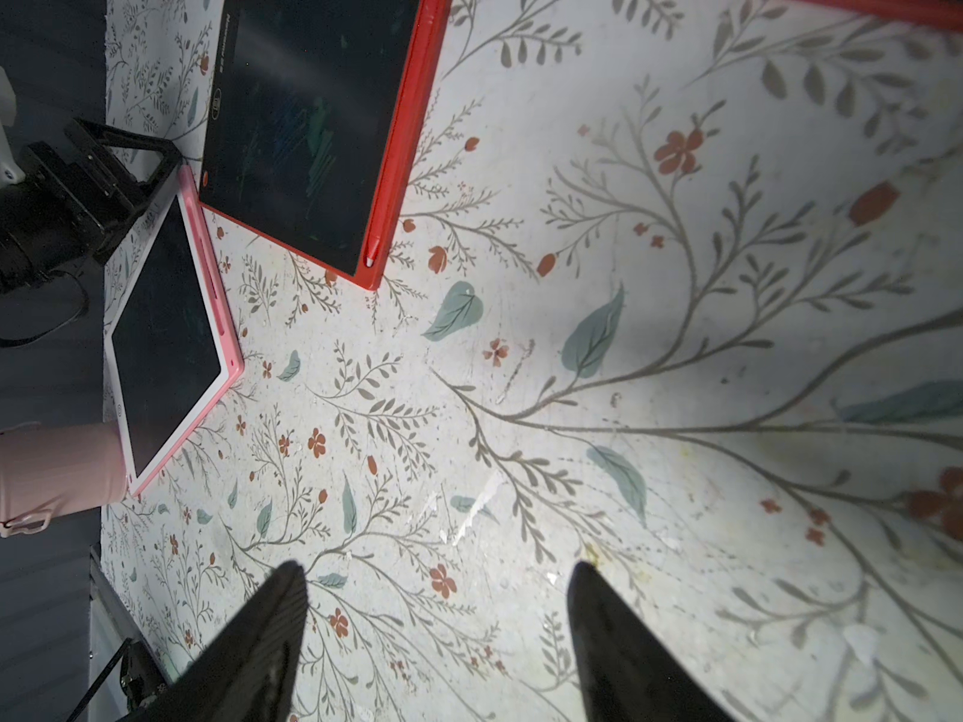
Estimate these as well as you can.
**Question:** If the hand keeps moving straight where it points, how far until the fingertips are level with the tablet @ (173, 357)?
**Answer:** 258 mm from the fingertips.

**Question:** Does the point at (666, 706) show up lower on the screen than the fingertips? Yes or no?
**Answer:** Yes.

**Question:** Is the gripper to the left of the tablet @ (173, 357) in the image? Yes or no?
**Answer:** no

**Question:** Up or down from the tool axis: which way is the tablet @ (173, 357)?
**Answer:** Go down.

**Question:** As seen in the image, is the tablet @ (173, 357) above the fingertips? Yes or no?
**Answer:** Yes.

